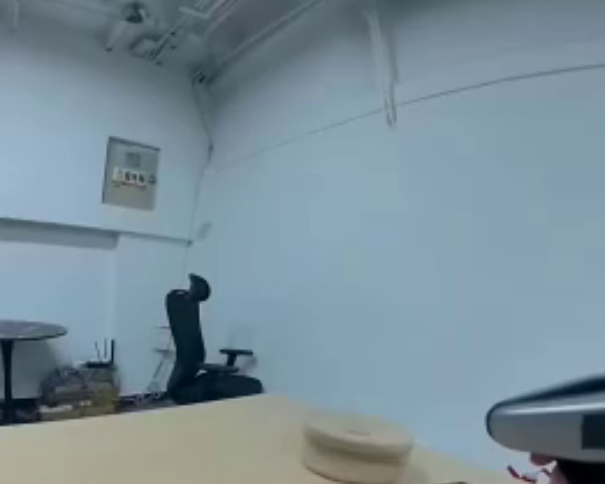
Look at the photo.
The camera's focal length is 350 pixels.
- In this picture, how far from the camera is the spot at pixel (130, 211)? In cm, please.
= 262.0
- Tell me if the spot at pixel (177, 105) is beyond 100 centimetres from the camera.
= Yes
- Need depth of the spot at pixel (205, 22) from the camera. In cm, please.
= 253.8
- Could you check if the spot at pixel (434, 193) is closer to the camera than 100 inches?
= Yes
